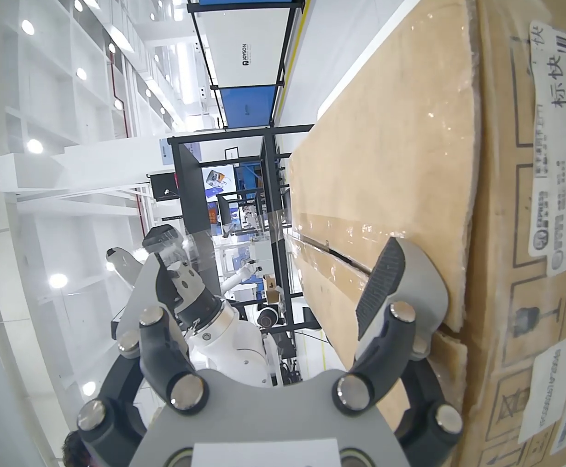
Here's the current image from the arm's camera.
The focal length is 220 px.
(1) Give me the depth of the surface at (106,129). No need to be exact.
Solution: 390 centimeters
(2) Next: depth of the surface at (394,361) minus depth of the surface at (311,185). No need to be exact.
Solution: -19 centimeters
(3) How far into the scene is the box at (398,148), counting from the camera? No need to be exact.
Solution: 10 centimeters
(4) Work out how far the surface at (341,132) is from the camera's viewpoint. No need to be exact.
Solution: 15 centimeters
